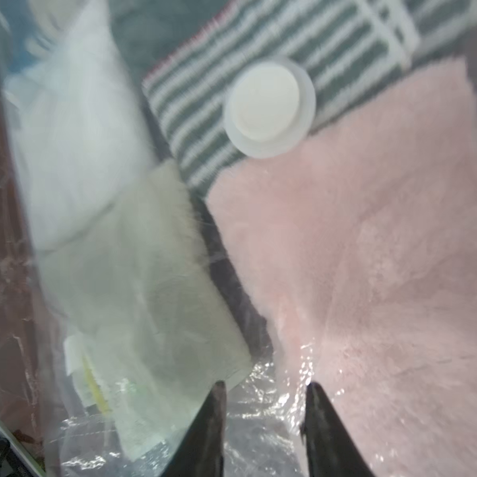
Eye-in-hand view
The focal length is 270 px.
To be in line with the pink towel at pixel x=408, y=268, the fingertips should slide 2.7 in right.
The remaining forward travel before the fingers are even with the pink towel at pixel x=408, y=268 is 1.9 in.
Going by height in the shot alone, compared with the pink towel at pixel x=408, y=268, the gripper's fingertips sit lower.
